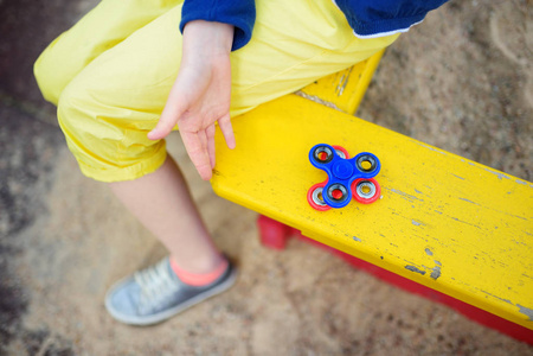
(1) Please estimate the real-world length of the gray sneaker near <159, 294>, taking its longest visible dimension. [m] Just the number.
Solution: 0.198
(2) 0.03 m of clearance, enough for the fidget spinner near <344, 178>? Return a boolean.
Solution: False
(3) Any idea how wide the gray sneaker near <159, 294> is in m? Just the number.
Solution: 0.083
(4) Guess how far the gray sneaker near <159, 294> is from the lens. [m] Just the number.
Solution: 0.794
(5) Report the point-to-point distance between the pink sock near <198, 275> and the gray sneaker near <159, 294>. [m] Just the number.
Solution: 0.072
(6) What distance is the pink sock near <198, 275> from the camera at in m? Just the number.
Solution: 0.773
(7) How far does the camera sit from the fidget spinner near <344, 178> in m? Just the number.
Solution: 0.535
